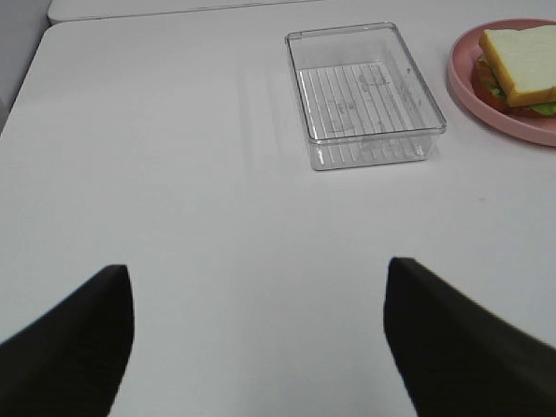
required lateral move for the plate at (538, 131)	right
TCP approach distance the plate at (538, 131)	13.3in
